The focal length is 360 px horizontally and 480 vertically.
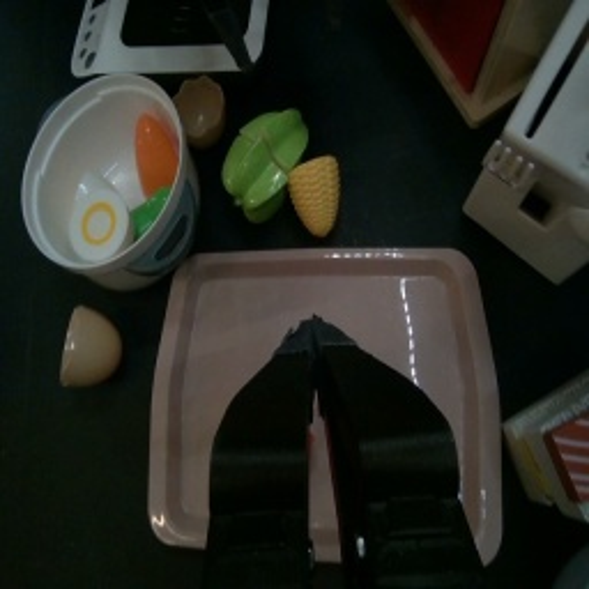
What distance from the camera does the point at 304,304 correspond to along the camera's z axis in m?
0.255

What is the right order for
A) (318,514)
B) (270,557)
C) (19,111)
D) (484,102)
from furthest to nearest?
1. (19,111)
2. (484,102)
3. (318,514)
4. (270,557)

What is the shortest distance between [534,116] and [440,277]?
10.2 centimetres

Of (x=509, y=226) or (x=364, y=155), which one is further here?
(x=364, y=155)

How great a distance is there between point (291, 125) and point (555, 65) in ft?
0.524

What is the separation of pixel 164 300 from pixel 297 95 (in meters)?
0.169

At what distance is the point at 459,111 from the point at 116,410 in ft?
1.012

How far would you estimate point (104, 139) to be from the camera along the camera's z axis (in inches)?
10.84

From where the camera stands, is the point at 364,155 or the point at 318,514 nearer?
the point at 318,514

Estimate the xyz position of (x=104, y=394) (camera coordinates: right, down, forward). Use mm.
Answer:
(-135, 54, 252)

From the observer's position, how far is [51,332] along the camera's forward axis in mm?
270

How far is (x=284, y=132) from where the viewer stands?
0.260m

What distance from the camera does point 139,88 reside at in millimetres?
259

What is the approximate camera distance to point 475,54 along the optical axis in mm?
256

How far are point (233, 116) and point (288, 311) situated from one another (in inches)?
5.61

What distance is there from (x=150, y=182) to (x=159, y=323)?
7.9 cm

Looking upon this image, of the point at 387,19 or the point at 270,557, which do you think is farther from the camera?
the point at 387,19

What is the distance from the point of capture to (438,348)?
0.778 ft

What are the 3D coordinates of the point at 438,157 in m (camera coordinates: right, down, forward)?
(0.110, -0.078, 0.278)

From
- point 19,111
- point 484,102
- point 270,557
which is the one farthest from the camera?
point 19,111

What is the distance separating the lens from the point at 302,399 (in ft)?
0.290

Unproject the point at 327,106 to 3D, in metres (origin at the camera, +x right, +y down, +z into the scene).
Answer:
(0.026, -0.117, 0.302)

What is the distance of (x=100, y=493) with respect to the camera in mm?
234
